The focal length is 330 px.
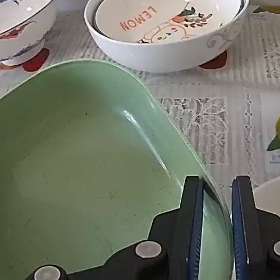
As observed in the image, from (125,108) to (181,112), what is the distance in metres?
0.172

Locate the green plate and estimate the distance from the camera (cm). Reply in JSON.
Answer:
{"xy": [83, 166], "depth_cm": 17.1}

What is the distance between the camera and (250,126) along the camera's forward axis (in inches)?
12.06

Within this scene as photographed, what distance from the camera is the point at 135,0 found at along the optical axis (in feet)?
1.382

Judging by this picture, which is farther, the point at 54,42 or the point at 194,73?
the point at 54,42

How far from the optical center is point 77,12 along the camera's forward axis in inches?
19.92

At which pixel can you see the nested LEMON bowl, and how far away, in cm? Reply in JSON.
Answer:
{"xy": [168, 12], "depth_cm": 42.7}

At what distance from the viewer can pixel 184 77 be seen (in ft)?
1.192

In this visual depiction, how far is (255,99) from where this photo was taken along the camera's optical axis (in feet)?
1.053

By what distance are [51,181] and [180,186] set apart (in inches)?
2.81

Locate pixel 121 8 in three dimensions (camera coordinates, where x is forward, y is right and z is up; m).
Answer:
(0.413, -0.031, 0.173)

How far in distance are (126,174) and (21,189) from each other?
0.209 feet

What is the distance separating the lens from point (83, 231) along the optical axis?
161 mm

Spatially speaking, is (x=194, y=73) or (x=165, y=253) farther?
(x=194, y=73)

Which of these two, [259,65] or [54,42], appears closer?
[259,65]

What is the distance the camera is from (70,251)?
6.26 inches

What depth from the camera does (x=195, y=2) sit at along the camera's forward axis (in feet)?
1.361

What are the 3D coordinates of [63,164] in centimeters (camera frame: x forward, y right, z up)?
(17.4, -4.2, -1.3)

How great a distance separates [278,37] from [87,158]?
0.325 metres
